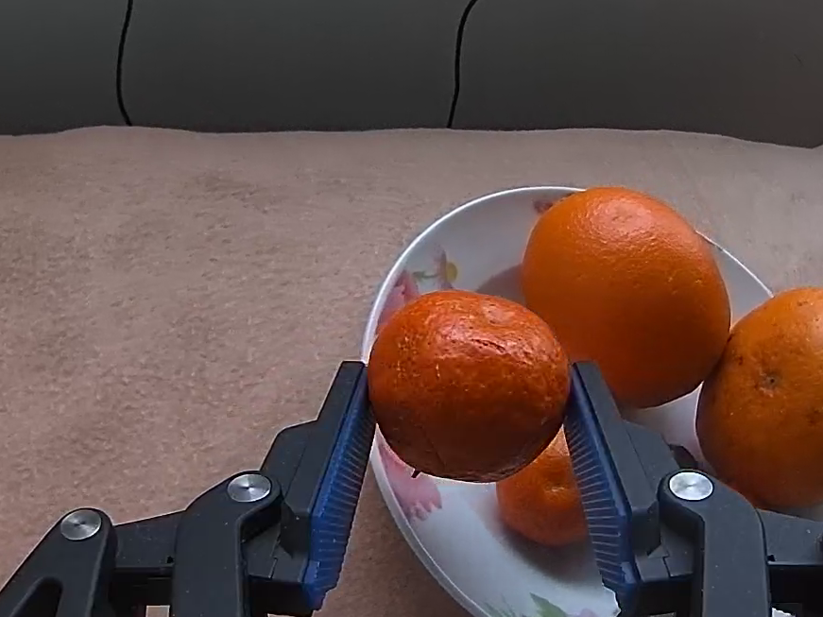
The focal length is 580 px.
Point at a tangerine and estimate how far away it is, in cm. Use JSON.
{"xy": [470, 385], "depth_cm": 9.8}
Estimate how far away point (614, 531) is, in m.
0.073
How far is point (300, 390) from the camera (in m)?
0.174
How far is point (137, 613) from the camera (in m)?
0.062
